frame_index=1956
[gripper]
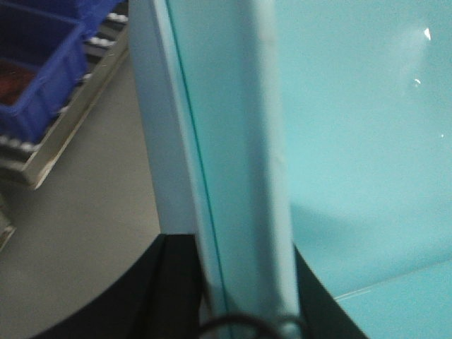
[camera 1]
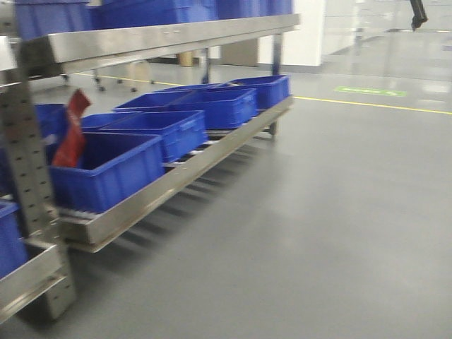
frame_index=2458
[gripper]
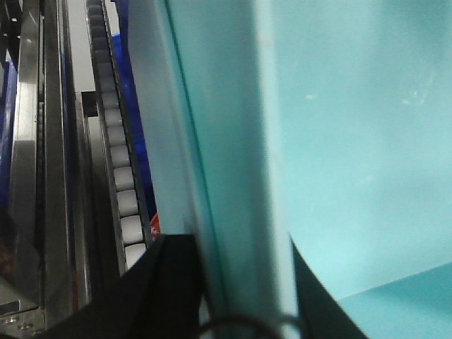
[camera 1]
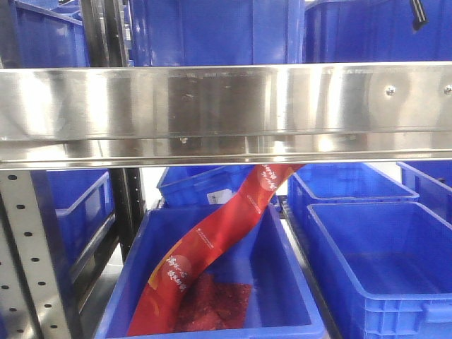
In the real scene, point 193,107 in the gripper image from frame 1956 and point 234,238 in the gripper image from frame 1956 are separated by 0.03 metres, point to point.
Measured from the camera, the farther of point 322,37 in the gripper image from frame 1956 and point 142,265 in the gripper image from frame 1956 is point 322,37 in the gripper image from frame 1956.
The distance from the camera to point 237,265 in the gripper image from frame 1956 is 0.08 metres.
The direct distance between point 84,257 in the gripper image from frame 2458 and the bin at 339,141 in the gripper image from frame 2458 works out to 0.29 metres.
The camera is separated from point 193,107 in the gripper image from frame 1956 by 0.08 metres.
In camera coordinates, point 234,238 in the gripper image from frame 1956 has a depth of 0.08 metres.
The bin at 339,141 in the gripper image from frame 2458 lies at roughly 0.19 metres from the camera.
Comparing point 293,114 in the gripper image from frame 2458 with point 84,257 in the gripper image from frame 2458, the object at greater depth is point 84,257 in the gripper image from frame 2458.
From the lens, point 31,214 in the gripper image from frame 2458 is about 0.37 metres away.
